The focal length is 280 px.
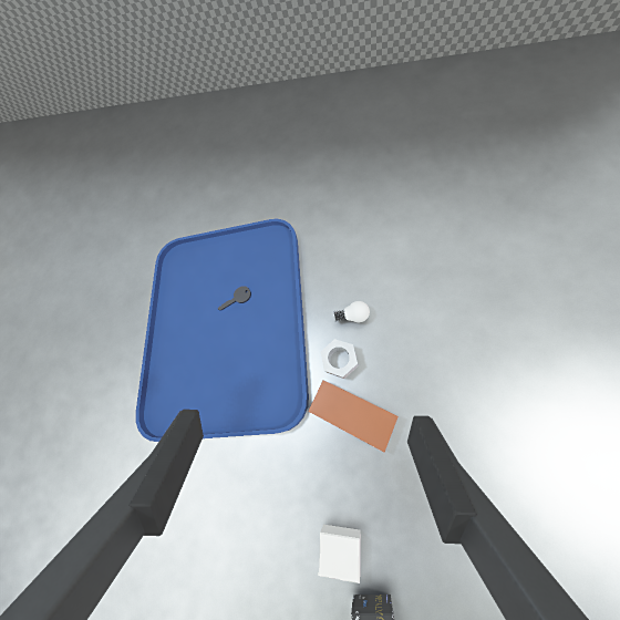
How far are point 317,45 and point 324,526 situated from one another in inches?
27.33

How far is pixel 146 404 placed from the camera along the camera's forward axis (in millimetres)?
370

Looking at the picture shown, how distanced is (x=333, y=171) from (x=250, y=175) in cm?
14.1

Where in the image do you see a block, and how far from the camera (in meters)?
(353, 415), 0.298 meters

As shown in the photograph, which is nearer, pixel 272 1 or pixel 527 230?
pixel 527 230

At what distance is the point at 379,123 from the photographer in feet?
1.480

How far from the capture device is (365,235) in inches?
15.31

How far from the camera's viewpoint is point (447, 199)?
381 mm

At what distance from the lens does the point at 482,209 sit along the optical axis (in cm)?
36.6

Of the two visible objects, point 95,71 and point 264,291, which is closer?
point 264,291

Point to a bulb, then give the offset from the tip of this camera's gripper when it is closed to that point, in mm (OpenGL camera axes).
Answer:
[353,312], offset (53, 52, -197)

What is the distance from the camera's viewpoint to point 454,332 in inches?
12.72

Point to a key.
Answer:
[238, 297]

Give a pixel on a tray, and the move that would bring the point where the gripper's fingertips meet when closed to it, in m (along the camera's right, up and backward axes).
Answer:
(231, 343), offset (-0.102, 0.010, -0.240)

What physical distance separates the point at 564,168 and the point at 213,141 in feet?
1.791

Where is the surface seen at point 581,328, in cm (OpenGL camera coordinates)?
(28.8, -1.9, -29.8)

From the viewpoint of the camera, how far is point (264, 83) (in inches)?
21.48

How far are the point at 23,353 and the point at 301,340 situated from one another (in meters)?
0.456

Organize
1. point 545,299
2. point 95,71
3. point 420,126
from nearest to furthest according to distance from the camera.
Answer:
point 545,299, point 420,126, point 95,71

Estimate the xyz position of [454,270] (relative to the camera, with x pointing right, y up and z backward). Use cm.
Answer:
(17.8, 4.8, -34.7)

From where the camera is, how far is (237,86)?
559mm

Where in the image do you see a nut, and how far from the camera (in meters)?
[337,348], 0.331 meters
